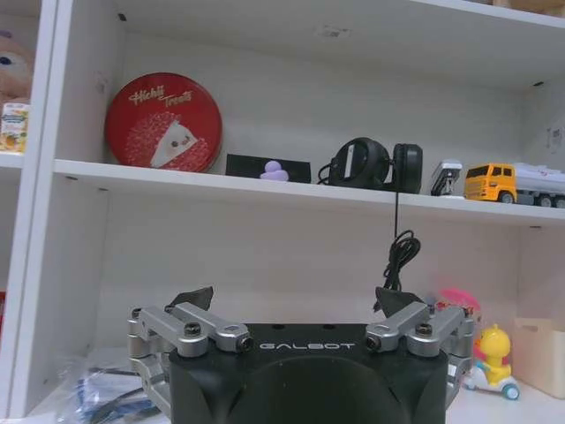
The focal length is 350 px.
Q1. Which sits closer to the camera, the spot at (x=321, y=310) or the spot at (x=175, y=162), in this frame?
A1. spot at (x=175, y=162)

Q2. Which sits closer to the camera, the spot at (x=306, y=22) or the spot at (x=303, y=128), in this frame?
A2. spot at (x=306, y=22)

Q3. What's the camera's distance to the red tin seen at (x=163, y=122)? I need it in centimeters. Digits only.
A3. 65.6

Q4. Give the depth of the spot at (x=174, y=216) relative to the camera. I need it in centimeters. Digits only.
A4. 72.0

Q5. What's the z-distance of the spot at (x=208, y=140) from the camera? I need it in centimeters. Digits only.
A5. 66.6

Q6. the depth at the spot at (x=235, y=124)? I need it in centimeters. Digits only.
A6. 75.2

